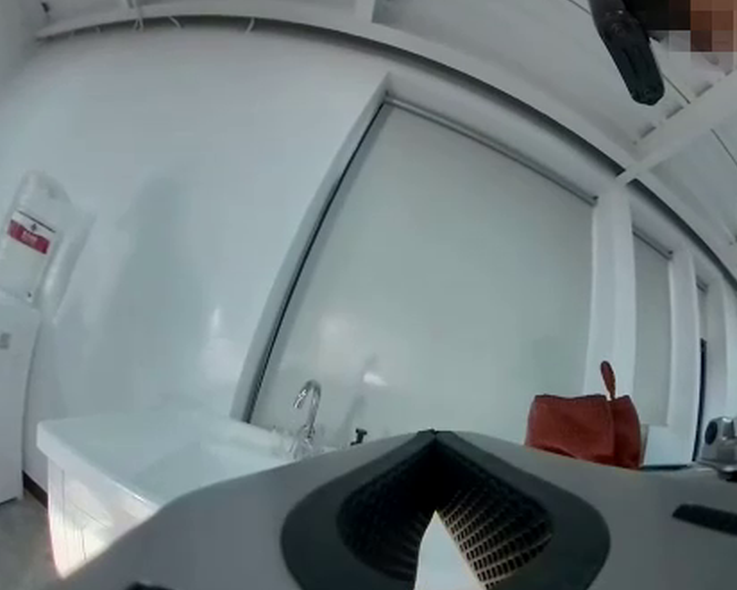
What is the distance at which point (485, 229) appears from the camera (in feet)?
4.196

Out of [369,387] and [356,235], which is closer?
[369,387]

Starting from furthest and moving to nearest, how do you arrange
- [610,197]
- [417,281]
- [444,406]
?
[610,197] > [417,281] > [444,406]

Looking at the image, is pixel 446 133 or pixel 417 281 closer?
pixel 417 281

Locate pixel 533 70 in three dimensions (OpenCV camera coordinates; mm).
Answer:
(892, -1360, 1131)

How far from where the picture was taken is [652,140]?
1004mm

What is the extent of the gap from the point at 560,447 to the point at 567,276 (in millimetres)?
1518

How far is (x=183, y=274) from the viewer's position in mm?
934

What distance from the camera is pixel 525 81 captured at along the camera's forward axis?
1.141m

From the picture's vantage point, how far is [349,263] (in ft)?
3.828

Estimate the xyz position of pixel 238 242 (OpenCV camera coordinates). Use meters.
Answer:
(-0.480, -0.193, 0.980)

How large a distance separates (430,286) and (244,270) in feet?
2.457

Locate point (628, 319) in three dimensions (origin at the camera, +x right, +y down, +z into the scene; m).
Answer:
(1.450, 0.127, 1.077)

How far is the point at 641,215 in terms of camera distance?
1.349 m

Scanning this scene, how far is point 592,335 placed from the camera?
117.8cm

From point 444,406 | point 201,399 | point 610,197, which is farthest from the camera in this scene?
point 610,197

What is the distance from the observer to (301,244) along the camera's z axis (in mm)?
1093

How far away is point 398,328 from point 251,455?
2.297 ft

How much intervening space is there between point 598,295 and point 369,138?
159.6cm

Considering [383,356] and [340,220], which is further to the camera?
[340,220]

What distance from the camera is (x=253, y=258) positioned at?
0.971m

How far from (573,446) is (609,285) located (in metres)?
1.619

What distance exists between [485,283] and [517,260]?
255mm
